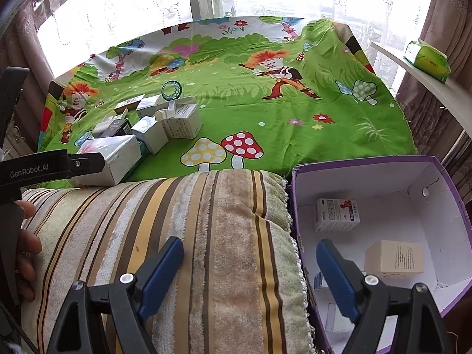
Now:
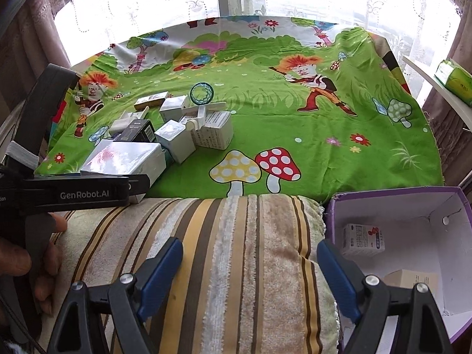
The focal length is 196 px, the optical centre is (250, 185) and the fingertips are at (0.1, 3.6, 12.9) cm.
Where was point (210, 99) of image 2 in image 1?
[179, 94]
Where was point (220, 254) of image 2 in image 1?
[178, 212]
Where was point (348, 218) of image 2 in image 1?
[318, 194]
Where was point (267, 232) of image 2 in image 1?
[221, 193]
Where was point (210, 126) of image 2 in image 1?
[179, 117]
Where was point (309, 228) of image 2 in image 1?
[265, 192]
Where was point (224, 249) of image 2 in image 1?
[182, 208]
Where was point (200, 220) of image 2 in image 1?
[164, 189]
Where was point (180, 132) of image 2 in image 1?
[153, 125]
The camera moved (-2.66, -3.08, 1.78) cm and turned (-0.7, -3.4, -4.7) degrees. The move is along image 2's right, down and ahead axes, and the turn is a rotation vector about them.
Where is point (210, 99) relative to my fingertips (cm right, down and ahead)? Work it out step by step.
Match in image 1: (179, 94)
Lens distortion: too large to triangulate
Estimated depth: about 25.4 cm
Right of the camera: about -5.6 cm
Down from the camera: about -12.3 cm
Offset = (right, down, depth) - fingertips = (-5.6, -12.3, 25.4) - (0.1, 3.6, 12.9) = (-5.7, -15.9, 12.5) cm
Between the fingers? no
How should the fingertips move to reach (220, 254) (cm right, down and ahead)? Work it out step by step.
Match in image 1: (178, 212)
Lens distortion: small
Corrected for the turn = (178, 212) rotated by (0.7, 3.4, 4.7) degrees = (189, 204)
Disparity in y = 204 - 254 = -50 px
Pixels from centre = 204 - 185 = 19 px
Depth = (focal length * move down - pixels from centre * move ahead) / disparity = (196 * (-3.08) - 19 * 1.78) / (-50) = (-603.68 - 33.82) / (-50) = -637.5 / (-50) = 12.8 cm
Right of the camera: about -2.1 cm
Down from the camera: about 4.7 cm
Offset = (right, down, depth) - fingertips = (-2.1, 4.7, 12.8) - (0.1, 3.6, 12.9) = (-2.2, 1.1, -0.1) cm
Between the fingers? maybe
